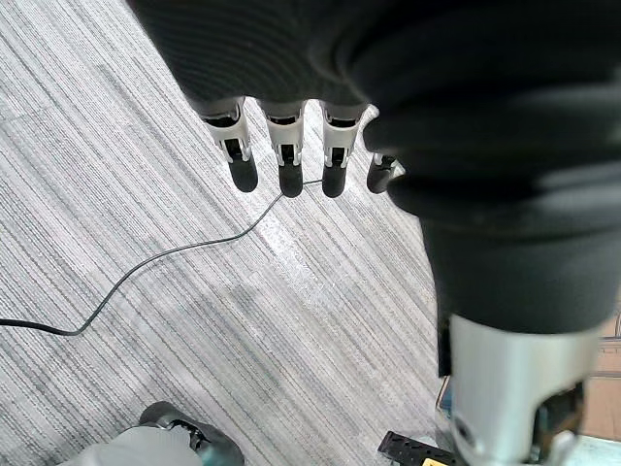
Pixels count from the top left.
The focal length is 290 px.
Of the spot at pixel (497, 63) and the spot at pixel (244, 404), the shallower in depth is the spot at pixel (497, 63).
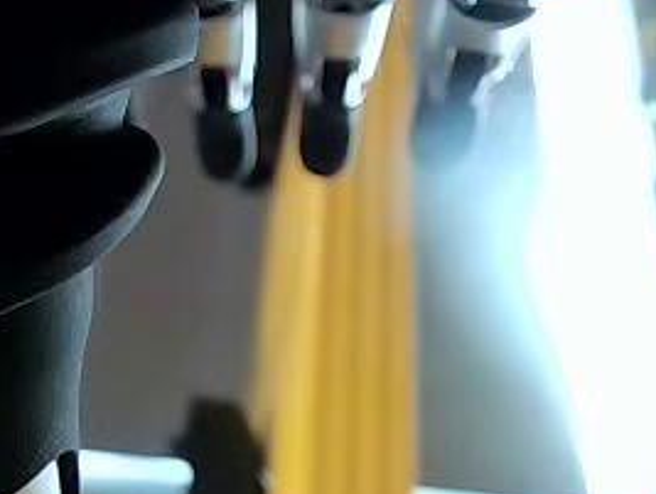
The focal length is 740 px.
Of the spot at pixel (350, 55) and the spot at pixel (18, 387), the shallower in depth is the spot at pixel (18, 387).
